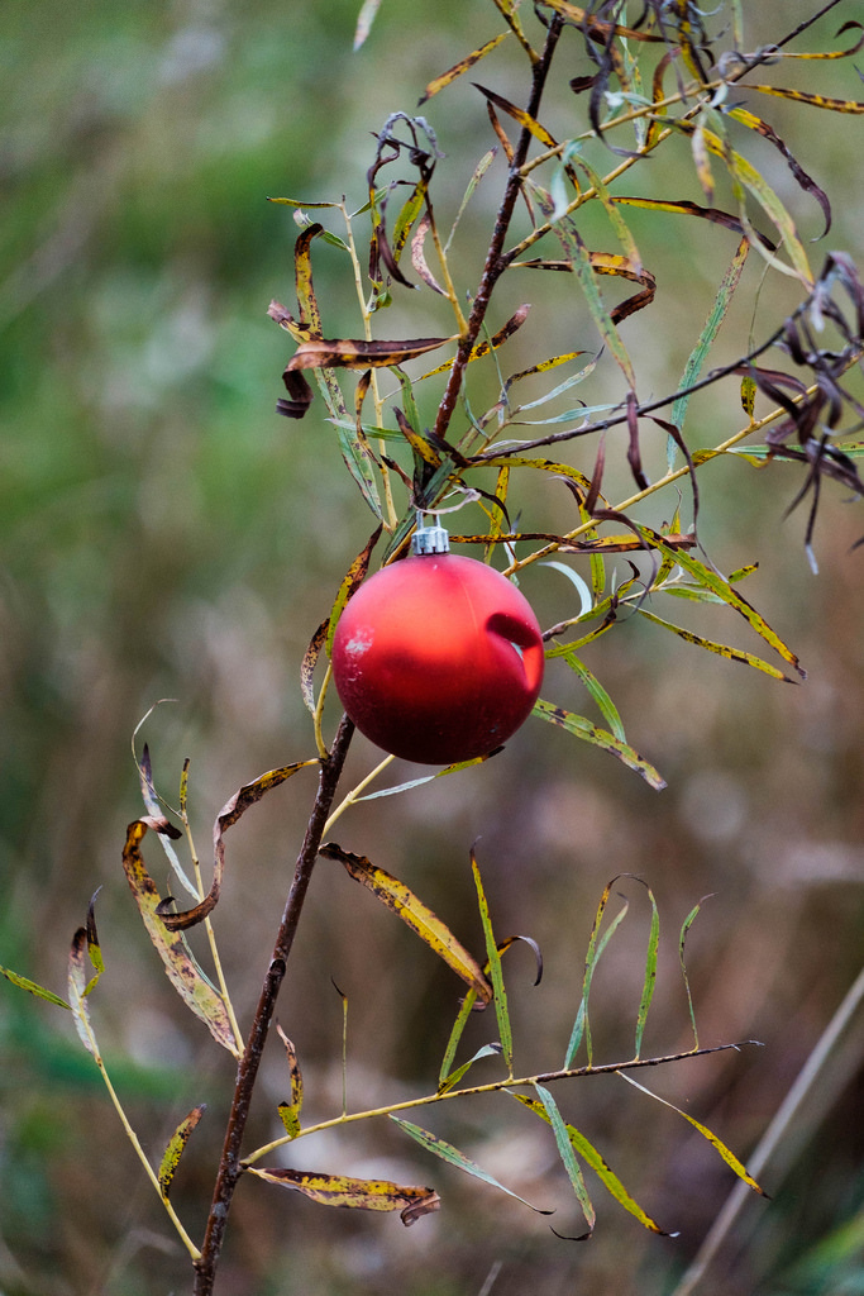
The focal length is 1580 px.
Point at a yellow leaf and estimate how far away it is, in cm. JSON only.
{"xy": [414, 915], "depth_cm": 46.5}
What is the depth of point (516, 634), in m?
0.439
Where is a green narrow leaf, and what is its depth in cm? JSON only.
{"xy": [173, 940], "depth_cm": 48.5}
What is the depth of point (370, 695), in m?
0.429
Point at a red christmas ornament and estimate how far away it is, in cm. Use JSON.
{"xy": [438, 656], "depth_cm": 42.4}
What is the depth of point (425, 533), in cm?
44.8
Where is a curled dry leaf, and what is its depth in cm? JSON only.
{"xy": [356, 1191], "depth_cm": 48.0}
